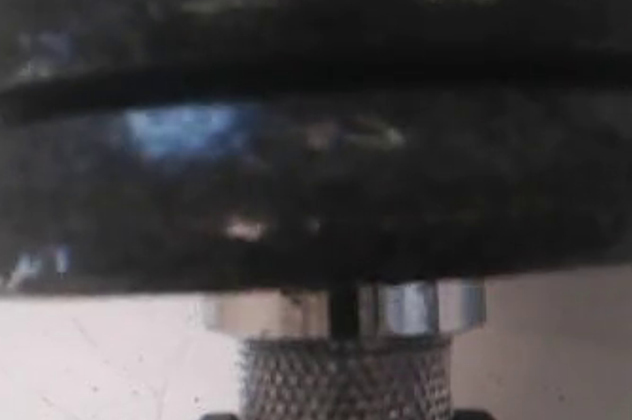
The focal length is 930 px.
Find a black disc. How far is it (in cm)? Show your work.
Location: (381, 186)
Endpoints: (332, 95), (342, 280)
Size in the image = √((342 − 332)² + (280 − 95)²) = 185 px
Physical size ≈ 1.2 cm
Depth = focal length × physical size ÷ size in the image = 930 × 1.2 ÷ 185 = 6.0 cm
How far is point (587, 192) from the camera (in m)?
0.061
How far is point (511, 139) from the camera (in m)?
0.060
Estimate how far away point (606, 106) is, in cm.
6.4
